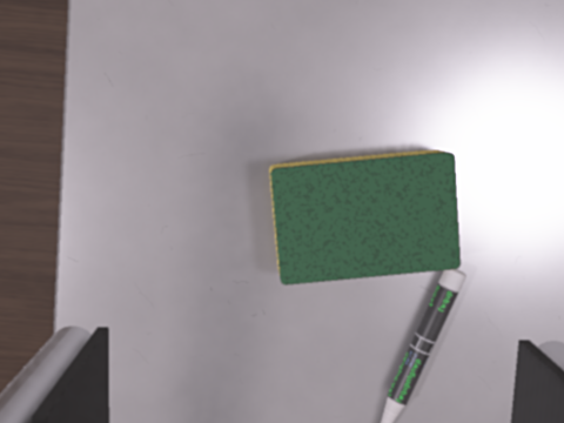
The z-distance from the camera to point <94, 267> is 42.4 centimetres.
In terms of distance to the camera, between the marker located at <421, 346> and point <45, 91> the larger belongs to point <45, 91>.
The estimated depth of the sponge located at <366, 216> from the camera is 39.8 centimetres.
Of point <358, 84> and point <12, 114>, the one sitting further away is point <12, 114>.
